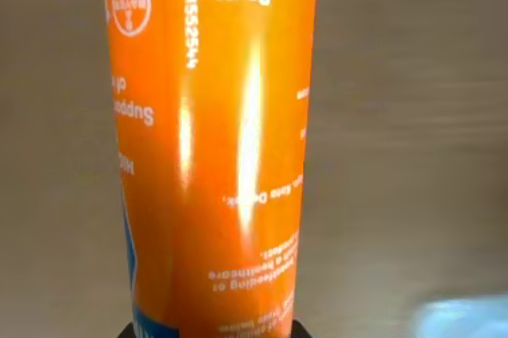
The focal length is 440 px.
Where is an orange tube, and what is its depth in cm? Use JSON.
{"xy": [212, 4], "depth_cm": 5.2}
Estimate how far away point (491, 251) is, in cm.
27.8
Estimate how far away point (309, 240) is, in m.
0.266
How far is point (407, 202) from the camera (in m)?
0.273
